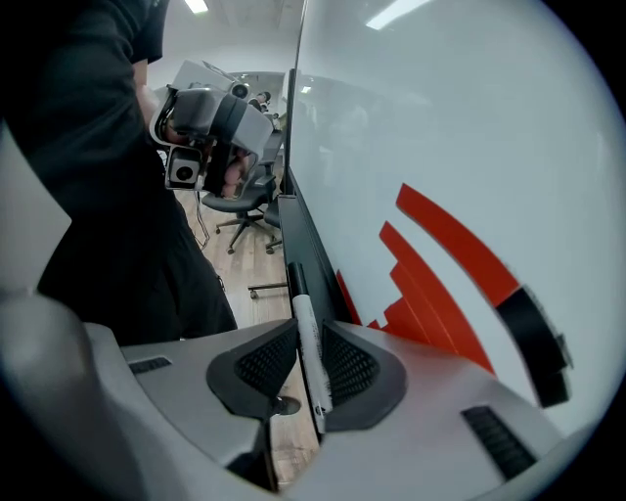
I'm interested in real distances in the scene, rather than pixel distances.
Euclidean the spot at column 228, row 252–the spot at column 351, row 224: 135.1 cm.
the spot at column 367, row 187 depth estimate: 9.4 cm.
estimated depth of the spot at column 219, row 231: 136.8 cm.
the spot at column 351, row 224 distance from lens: 11.9 cm.
